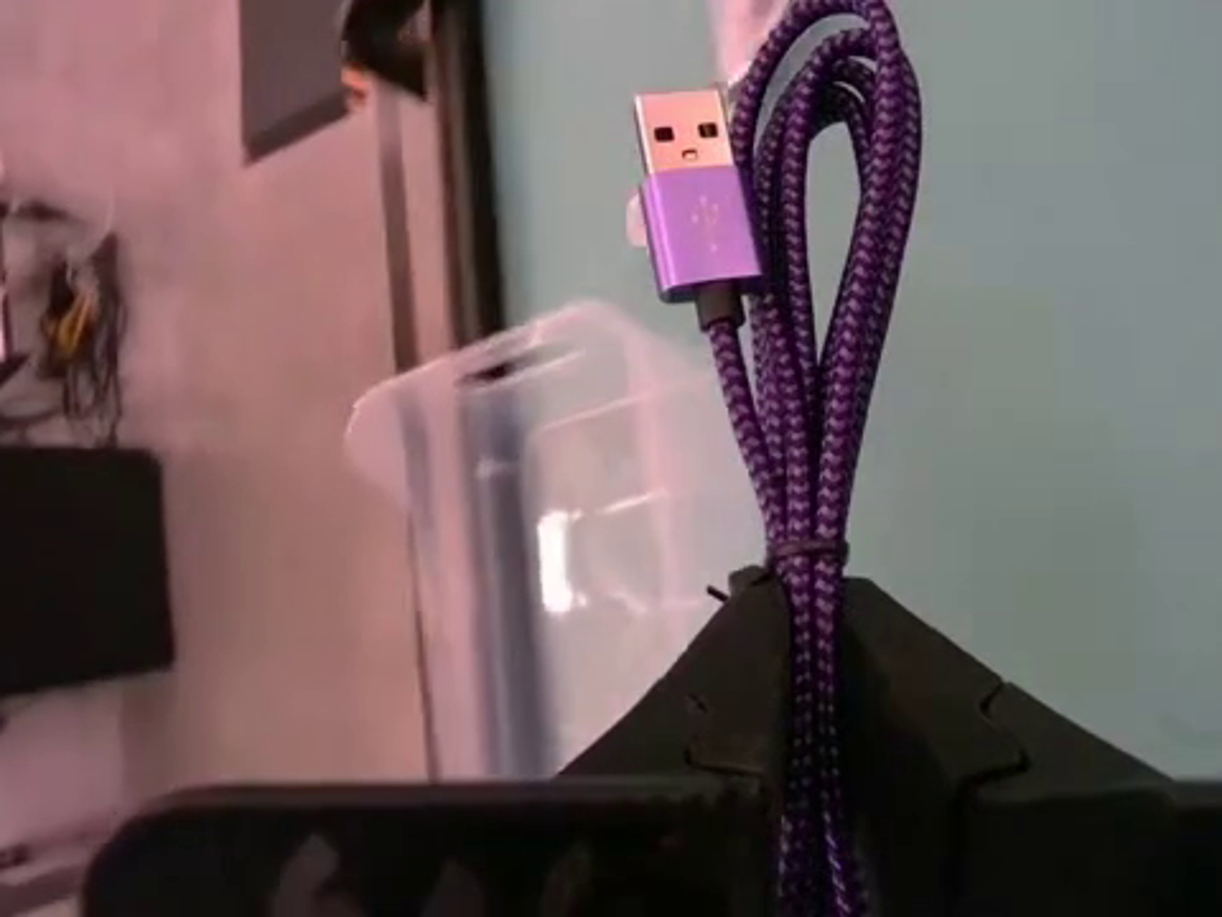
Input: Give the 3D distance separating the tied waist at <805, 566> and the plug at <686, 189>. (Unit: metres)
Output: 0.050 metres
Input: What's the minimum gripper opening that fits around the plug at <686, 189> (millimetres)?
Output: 12 millimetres
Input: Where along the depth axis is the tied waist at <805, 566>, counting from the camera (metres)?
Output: 0.097 metres
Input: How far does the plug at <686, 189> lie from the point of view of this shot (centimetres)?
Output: 10.5 centimetres
